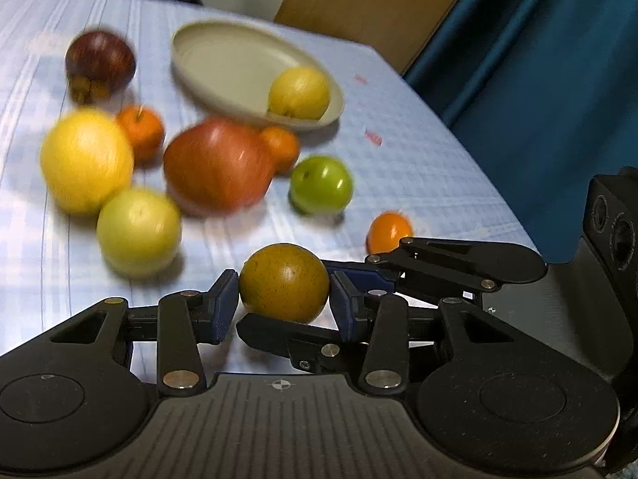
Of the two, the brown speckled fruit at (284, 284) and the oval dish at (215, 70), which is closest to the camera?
brown speckled fruit

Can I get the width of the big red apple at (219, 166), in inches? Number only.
2.5

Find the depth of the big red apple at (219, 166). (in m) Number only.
0.186

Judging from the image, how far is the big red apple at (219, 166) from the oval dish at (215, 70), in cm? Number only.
18.4

